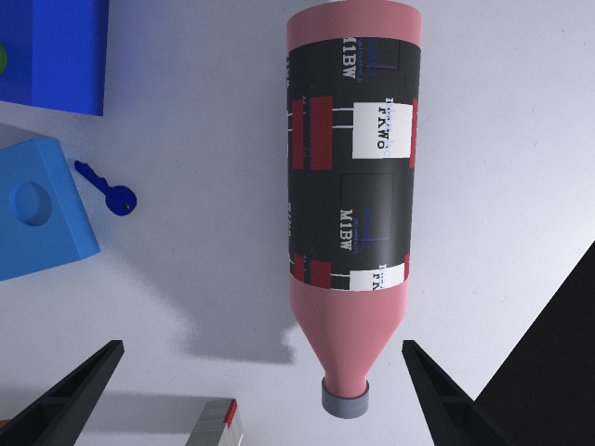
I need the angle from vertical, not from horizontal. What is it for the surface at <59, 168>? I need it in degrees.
Around 0 deg
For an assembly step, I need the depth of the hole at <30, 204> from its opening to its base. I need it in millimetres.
Around 4 mm
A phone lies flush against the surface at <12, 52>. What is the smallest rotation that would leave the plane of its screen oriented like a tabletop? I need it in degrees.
Around 0 deg
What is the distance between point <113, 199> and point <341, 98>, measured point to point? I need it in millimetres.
Around 178 mm
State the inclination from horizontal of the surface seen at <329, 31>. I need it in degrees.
Around 19 deg
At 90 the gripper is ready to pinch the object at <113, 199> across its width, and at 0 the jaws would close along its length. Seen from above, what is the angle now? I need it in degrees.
Around 41 deg
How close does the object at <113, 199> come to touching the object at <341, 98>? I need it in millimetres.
Around 115 mm
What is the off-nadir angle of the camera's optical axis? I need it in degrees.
Around 13 deg
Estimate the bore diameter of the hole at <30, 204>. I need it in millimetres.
Around 30 mm
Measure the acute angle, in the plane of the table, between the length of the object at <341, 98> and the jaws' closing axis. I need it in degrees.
Around 89 deg
